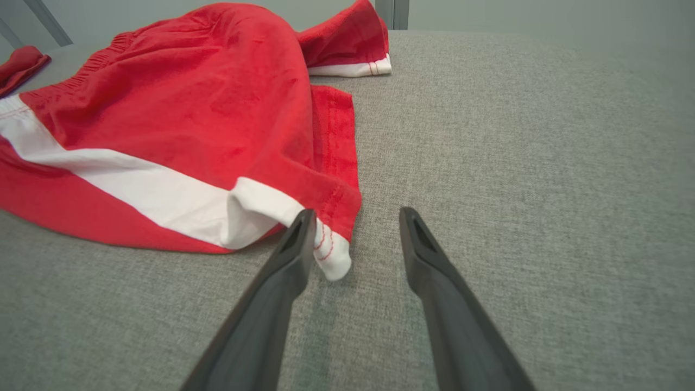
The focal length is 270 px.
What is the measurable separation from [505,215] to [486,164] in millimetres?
33

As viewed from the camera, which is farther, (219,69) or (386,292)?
(219,69)

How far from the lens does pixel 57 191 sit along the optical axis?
0.157 meters

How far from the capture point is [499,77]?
20.4cm

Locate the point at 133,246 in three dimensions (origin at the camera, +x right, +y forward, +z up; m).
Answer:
(-0.110, 0.136, -0.028)

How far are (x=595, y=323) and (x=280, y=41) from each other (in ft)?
0.722

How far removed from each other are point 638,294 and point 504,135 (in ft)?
0.326

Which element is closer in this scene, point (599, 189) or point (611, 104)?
point (599, 189)

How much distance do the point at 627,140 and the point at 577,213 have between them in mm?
76

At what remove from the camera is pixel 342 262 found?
0.108 m

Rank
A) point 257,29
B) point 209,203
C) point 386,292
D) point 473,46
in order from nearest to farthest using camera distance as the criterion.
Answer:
point 386,292, point 209,203, point 257,29, point 473,46

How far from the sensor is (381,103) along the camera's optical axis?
0.621ft

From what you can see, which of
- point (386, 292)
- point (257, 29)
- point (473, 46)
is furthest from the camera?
point (473, 46)

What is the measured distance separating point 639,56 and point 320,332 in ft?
1.087

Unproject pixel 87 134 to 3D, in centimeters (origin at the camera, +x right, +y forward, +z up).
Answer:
(-18.1, 18.0, 4.1)

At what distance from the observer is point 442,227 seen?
5.03 inches

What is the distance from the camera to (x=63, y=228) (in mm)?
144

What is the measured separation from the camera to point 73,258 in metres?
0.137

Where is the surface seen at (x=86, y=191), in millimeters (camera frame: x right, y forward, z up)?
(-159, 158, 1)

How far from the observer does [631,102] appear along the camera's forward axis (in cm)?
17.7

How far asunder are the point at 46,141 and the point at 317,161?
18.3 cm

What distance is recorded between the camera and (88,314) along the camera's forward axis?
121mm
